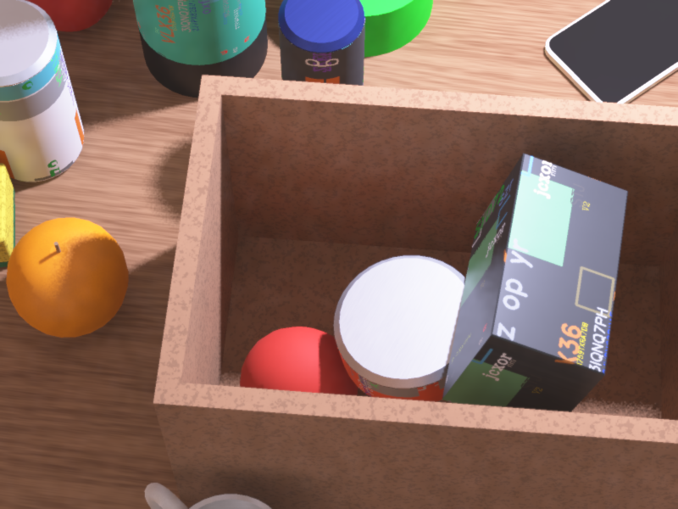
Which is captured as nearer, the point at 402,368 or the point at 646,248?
the point at 402,368

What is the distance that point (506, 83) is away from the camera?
106.7 cm

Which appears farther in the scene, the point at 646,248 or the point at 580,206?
the point at 646,248

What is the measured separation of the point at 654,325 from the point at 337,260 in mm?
208

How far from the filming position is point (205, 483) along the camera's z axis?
87.7cm

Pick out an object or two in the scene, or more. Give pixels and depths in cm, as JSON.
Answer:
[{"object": "can", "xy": [400, 327], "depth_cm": 87.2}]

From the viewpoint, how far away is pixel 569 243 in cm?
81.9

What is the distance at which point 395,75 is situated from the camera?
1.07m

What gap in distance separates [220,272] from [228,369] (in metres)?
0.07

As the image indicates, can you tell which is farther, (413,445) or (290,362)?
(290,362)

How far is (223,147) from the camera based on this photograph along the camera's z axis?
88.8 centimetres

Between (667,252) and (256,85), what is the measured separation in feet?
0.96

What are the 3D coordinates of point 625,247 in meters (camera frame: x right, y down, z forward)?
(0.183, -0.005, 0.978)

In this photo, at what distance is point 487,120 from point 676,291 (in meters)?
0.17

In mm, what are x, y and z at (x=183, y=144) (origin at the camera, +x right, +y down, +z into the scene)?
(-106, -75, 1044)

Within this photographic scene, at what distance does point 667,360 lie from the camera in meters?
0.94

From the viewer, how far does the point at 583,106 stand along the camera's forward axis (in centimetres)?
85.6

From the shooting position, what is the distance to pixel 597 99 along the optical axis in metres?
1.05
